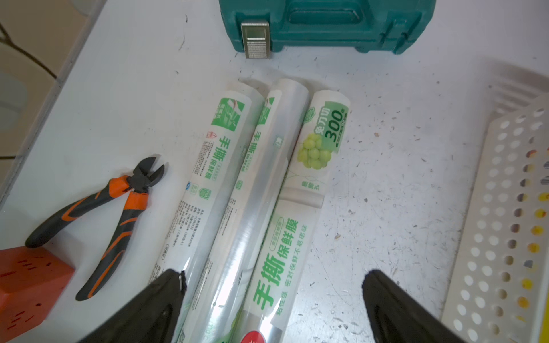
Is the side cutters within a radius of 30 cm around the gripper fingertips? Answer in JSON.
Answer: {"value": true}
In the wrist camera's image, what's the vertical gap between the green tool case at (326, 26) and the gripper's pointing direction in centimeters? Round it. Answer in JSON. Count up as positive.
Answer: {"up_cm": 13}
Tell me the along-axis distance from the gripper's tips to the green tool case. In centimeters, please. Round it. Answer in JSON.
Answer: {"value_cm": 21}
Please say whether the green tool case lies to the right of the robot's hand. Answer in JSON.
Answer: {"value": true}
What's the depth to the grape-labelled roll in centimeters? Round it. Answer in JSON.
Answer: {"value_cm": 19}
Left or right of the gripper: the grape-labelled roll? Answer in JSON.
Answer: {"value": "right"}
